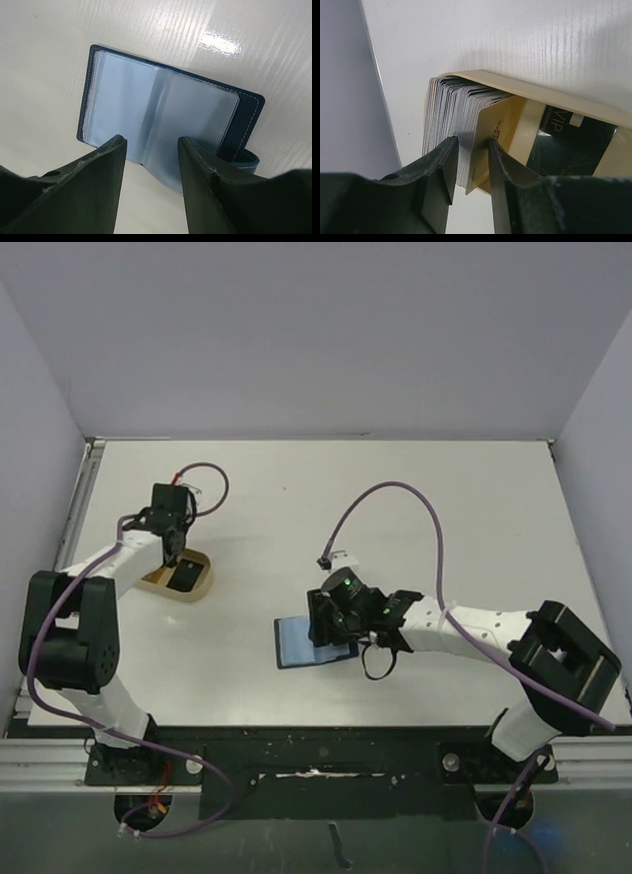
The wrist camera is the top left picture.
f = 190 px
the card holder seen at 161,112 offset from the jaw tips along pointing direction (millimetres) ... 33
